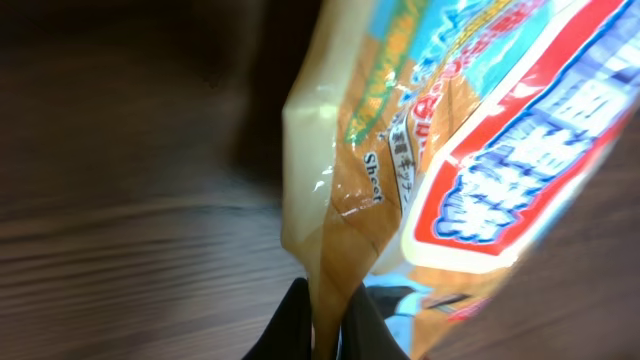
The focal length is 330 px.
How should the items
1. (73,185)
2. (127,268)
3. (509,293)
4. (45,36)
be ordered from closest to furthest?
1. (45,36)
2. (73,185)
3. (127,268)
4. (509,293)

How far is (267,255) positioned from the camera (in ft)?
0.508

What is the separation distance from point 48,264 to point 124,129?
0.227 feet

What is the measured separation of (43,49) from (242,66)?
2.26 inches

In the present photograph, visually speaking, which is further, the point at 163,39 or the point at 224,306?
the point at 224,306

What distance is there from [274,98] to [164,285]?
0.100 m

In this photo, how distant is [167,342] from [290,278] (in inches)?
2.87

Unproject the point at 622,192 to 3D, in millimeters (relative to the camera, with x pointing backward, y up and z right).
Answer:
(-198, -7, 185)

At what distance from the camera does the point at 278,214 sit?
0.145 m

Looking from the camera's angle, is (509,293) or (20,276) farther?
(509,293)

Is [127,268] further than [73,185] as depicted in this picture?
Yes

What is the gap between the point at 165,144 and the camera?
0.118m

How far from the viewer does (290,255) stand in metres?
0.158

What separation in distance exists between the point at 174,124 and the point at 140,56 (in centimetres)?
2.4

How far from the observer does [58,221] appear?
4.80 inches

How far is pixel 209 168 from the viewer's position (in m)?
0.126

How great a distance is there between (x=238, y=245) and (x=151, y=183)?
1.82 inches

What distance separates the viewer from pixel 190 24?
0.101 meters

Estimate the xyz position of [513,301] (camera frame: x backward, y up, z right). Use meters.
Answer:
(-0.232, -0.087, 0.138)

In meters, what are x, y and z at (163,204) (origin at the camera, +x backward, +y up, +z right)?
(-0.129, -0.009, -0.063)

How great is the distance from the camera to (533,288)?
22.9 centimetres

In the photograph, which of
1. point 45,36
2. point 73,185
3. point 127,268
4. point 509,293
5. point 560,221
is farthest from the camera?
point 509,293

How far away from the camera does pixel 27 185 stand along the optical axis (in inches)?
4.45
